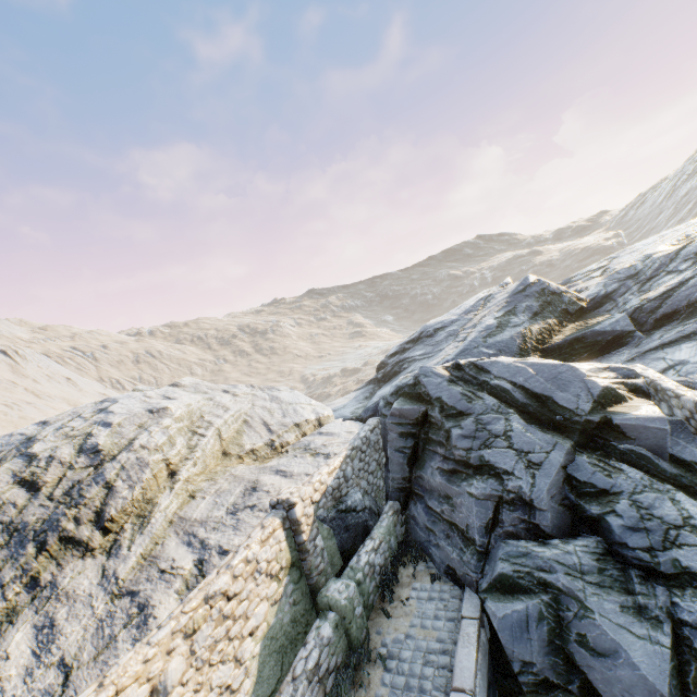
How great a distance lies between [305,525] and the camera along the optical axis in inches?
306

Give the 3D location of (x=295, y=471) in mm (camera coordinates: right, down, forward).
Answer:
(-1719, 3988, 11344)

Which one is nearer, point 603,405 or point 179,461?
point 603,405

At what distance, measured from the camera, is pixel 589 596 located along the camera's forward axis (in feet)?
19.8

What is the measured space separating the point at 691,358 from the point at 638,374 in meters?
2.52

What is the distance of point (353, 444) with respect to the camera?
11.2 m

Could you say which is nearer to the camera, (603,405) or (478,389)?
(603,405)

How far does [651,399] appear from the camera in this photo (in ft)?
30.6

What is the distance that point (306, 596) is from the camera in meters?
7.60

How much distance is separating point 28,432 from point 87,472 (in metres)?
5.90

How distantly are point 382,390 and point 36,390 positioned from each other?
6022cm

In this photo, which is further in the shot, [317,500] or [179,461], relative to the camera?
[179,461]

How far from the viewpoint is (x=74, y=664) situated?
250 inches

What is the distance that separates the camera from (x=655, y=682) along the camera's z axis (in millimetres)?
5191

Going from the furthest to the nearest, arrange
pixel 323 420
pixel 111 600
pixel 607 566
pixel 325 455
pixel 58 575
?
pixel 323 420
pixel 325 455
pixel 58 575
pixel 111 600
pixel 607 566

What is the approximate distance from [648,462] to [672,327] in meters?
7.52

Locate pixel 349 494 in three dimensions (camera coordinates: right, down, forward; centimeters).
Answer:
(2, 417, 992)

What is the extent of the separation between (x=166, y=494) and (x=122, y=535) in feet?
4.85

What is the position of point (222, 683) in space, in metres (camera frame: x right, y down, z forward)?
(-1.99, 5.31, 5.52)

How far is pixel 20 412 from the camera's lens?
132 ft

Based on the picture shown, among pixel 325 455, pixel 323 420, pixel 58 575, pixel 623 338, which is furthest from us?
pixel 323 420

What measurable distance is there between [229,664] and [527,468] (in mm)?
6662

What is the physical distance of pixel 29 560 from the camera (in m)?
8.57
